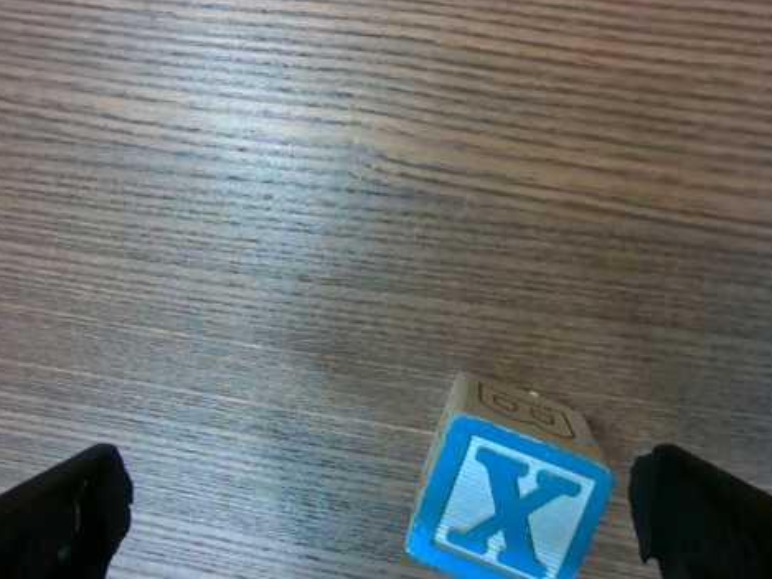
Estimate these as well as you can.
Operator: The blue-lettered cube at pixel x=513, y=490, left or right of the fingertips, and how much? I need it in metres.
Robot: 0.023 to the right
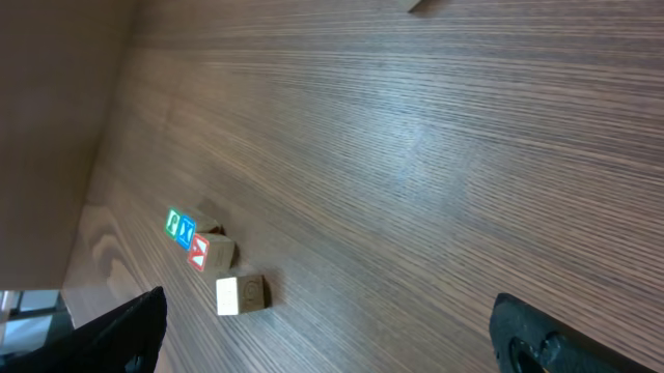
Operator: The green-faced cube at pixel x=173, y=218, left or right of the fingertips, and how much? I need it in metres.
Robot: 0.166 to the left
